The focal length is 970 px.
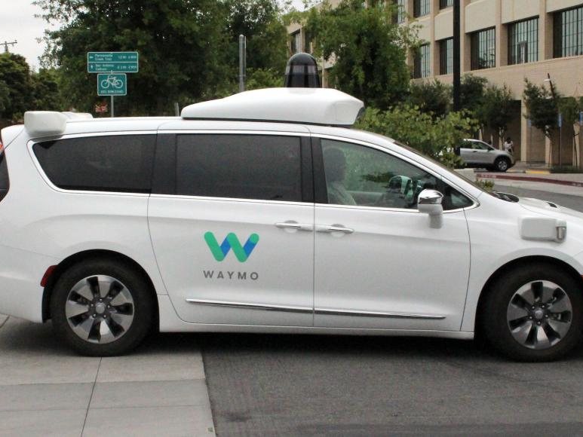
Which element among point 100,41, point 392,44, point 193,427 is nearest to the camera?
point 193,427

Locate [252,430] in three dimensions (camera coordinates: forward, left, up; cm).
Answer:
(517, 21, -114)

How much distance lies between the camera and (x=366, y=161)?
683cm

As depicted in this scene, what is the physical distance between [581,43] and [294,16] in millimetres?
13244

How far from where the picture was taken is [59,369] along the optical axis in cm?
657

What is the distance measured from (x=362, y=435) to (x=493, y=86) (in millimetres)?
47929

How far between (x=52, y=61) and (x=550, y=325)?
3180cm

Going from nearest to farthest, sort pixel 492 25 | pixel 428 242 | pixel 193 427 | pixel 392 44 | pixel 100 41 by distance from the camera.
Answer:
pixel 193 427 → pixel 428 242 → pixel 100 41 → pixel 392 44 → pixel 492 25

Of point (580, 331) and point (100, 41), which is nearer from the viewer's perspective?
point (580, 331)

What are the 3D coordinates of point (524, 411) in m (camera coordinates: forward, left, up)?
(5.50, -1.33, -1.10)

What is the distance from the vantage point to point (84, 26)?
3376 cm

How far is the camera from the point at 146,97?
3574cm

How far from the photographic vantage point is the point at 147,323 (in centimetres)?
683

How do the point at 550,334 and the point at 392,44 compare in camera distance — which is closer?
the point at 550,334

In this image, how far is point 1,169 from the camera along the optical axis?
7026 mm

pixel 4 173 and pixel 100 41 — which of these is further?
pixel 100 41

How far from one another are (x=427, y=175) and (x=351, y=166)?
54 cm

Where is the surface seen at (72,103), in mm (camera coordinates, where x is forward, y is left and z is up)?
(36899, 8333, 4382)

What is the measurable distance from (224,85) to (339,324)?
3269cm

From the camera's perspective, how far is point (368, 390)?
19.6 ft

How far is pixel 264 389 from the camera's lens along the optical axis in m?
6.03

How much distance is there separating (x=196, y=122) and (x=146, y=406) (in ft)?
7.49

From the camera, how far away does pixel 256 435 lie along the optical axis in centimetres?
509
